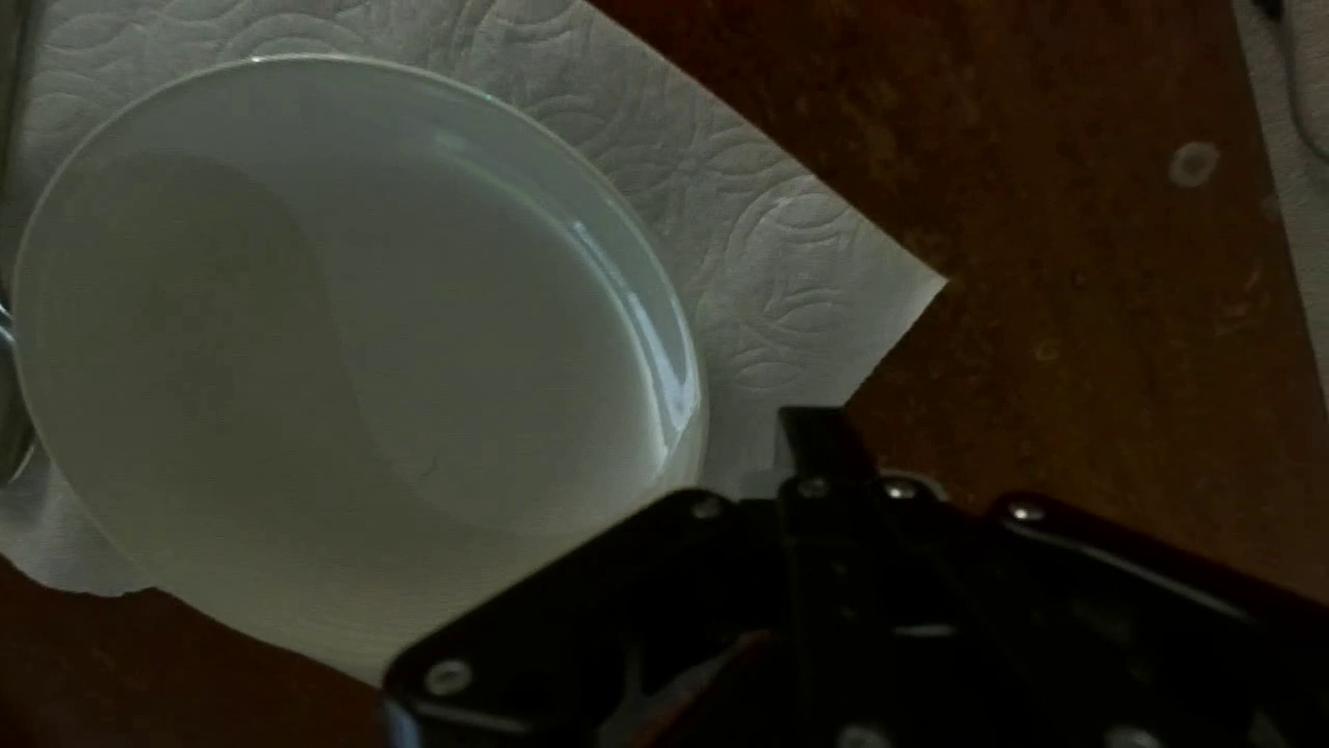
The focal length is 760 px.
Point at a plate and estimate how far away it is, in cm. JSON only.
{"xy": [361, 372], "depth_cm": 27.1}
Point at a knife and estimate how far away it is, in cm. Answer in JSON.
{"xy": [16, 424], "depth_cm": 27.1}
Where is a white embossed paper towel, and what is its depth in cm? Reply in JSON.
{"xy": [805, 292], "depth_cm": 26.2}
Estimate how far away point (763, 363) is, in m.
0.28
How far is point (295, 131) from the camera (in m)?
0.23
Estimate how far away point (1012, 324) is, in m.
0.28
